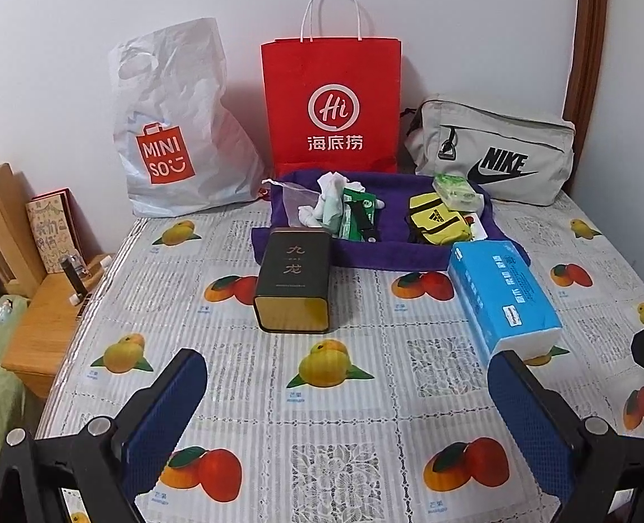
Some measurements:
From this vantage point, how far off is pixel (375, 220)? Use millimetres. approx. 540 millimetres
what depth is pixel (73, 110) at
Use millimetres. approx. 574 millimetres
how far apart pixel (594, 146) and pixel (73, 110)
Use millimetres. approx. 1233 millimetres
